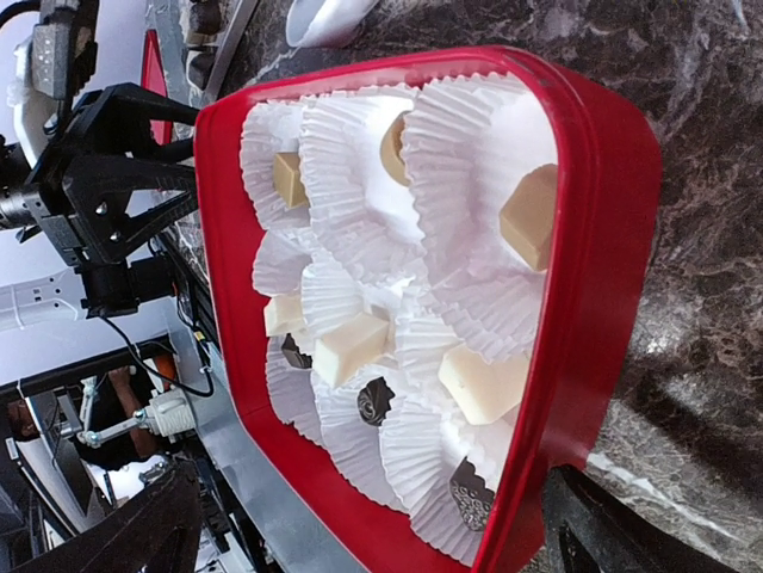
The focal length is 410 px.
Suppose a sheet of paper hides the photo's left half. Would most of the tray at (610, 167) be hidden?
no
Swiping the chocolate at (475, 500) away from the gripper: left or right, from the camera's view?
right
